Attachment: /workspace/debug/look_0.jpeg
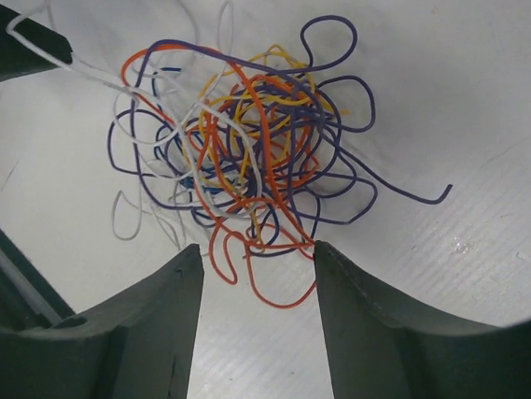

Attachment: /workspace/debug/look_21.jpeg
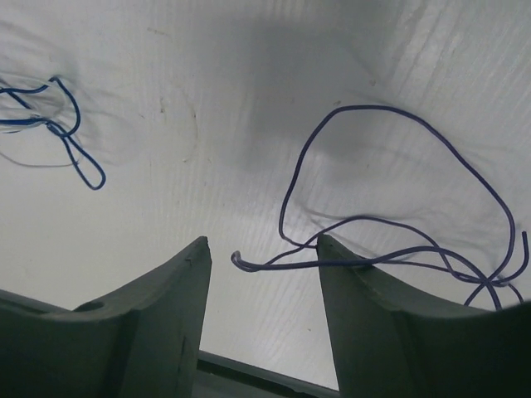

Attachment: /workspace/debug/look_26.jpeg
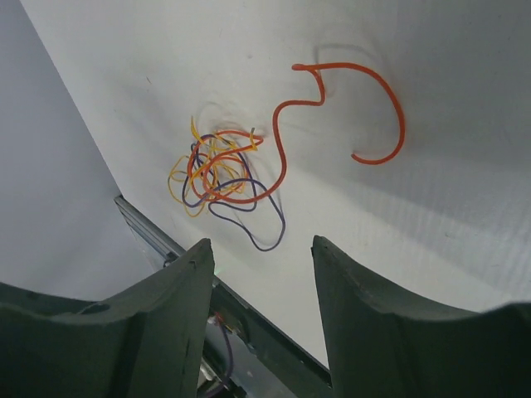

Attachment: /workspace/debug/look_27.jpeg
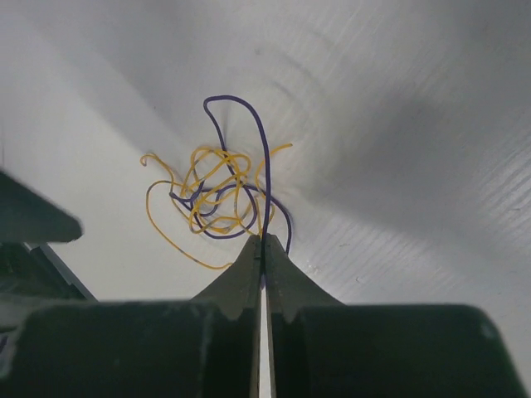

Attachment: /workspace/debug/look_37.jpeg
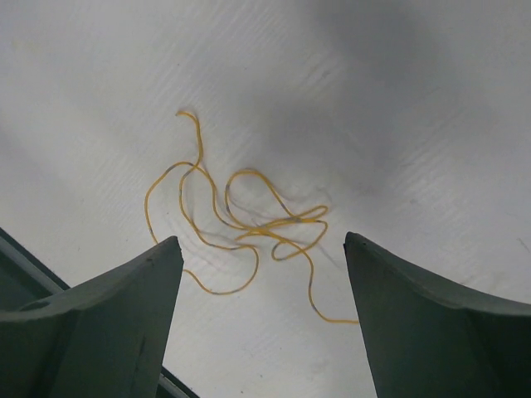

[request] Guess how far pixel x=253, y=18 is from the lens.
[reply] 15.4 cm
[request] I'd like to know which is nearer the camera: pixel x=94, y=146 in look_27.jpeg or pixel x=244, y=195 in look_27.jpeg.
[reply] pixel x=244, y=195 in look_27.jpeg
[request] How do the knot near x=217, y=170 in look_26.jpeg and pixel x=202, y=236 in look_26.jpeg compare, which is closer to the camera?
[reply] the knot near x=217, y=170 in look_26.jpeg
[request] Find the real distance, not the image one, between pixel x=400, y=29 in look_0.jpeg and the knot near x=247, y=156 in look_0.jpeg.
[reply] 10.3 cm
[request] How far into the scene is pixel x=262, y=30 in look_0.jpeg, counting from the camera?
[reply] 21.0 cm
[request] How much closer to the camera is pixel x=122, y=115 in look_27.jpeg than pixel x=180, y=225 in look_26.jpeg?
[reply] 20.6 cm
